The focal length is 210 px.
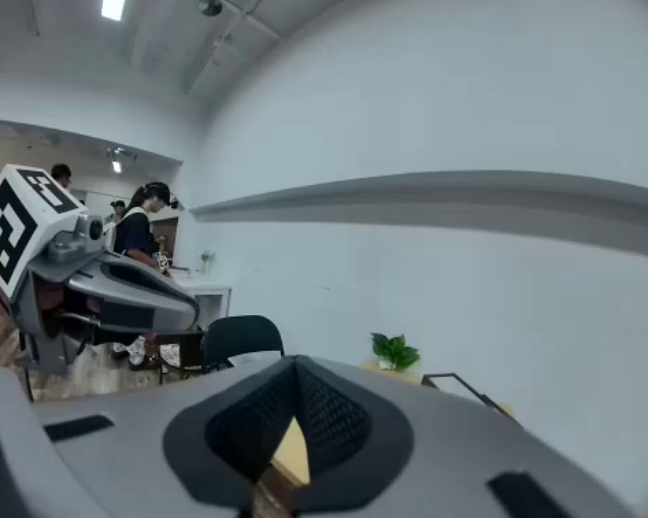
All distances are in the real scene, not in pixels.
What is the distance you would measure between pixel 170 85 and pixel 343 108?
10.645ft

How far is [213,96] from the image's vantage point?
95.38 inches

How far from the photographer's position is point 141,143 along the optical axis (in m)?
2.02

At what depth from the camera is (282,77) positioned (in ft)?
4.46

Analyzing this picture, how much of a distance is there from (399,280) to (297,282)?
0.62 m

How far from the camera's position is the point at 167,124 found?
2.22 m

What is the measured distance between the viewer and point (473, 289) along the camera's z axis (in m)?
0.70

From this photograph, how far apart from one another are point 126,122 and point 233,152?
2.04 meters

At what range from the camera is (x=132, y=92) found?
66.92 inches

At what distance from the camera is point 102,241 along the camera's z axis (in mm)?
132

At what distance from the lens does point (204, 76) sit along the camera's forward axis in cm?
197.7

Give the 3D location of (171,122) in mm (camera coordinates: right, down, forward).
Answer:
(-2216, -2072, 2258)

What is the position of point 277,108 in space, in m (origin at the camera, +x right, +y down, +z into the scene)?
(-0.324, -1.143, 1.340)

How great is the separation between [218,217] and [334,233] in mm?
1676

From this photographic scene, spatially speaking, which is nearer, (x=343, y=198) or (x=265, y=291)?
(x=343, y=198)

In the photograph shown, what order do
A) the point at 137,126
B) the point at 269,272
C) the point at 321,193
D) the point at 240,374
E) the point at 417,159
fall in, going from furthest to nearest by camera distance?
the point at 137,126 → the point at 269,272 → the point at 321,193 → the point at 417,159 → the point at 240,374

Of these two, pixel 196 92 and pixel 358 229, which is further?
pixel 196 92

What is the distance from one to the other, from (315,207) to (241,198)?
0.68 meters

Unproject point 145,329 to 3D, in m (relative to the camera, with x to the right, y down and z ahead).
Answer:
(-0.126, 0.052, 0.113)

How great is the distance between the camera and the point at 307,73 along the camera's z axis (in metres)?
1.17

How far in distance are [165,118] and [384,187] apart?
3.38 m

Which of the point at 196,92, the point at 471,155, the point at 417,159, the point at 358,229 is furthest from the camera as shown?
the point at 196,92

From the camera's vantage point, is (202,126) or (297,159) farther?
(202,126)
